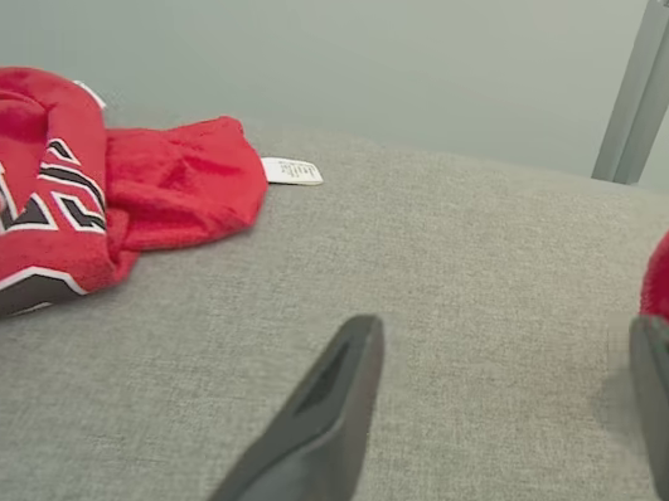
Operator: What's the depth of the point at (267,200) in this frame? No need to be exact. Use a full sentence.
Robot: As far as I can tell, the point at (267,200) is 339 mm from the camera.
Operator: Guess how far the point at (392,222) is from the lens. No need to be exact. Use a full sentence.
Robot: The camera sees the point at (392,222) at a depth of 330 mm.
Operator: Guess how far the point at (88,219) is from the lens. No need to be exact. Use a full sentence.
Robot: The point at (88,219) lies at roughly 262 mm from the camera.
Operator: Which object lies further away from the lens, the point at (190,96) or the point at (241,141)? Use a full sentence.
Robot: Of the two, the point at (190,96) and the point at (241,141), the farther is the point at (190,96).
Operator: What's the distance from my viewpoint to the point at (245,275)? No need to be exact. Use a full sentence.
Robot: Along the camera's viewing axis, the point at (245,275) is 281 mm out.
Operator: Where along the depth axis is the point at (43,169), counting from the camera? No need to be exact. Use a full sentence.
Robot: From where the picture was taken, the point at (43,169) is about 277 mm away.
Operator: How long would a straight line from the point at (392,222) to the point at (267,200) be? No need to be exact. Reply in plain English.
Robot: Straight-line distance, the point at (392,222) to the point at (267,200): 65 mm.
